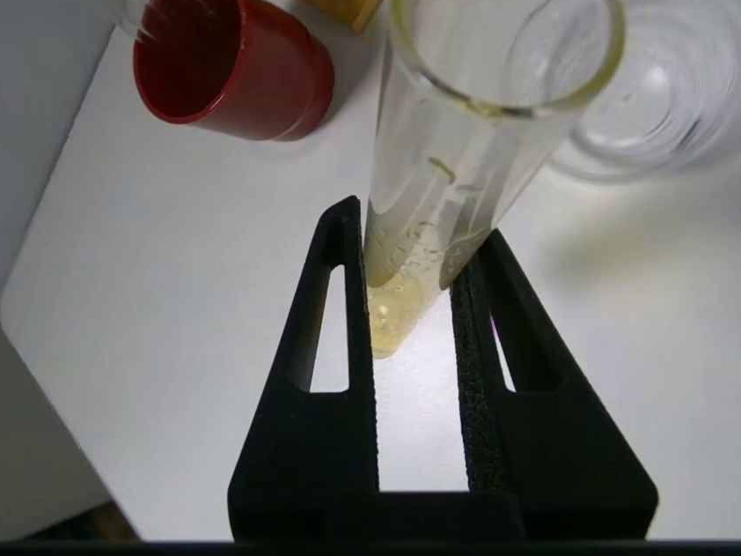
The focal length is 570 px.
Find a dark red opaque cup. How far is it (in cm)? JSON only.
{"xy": [261, 97], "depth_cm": 29.4}
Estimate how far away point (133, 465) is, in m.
0.433
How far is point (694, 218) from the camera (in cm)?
25.3
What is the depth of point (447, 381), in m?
0.310
